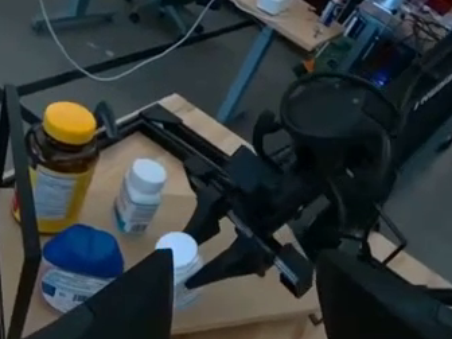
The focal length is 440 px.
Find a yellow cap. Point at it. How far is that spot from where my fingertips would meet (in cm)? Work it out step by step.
Where the fingertips would meet: pixel (251, 273), depth ~ 11.0 cm
Yellow cap: pixel (69, 120), depth ~ 40.7 cm
Ahead = object depth - fingertip depth = 40.7 - 11.0 = 29.7 cm
Right of the fingertips ~ -14.3 cm
Down from the fingertips ~ -9.1 cm
Total distance = sqrt(ahead**2 + right**2 + down**2) = sqrt(29.7**2 + (-14.3)**2 + (-9.1)**2) = 34.2 cm
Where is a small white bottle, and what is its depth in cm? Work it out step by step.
Position in the image: (137, 201)
Edge pixels: (126, 231), (153, 161)
Span in the image = sqrt((153 - 126)**2 + (231 - 161)**2) = 75 px
Real span ~ 8.8 cm
Depth = focal length * real span / span in the image = 440 * 8.8 / 75 = 51.6 cm
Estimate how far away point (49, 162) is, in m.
0.406
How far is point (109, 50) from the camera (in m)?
2.951
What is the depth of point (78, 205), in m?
0.456
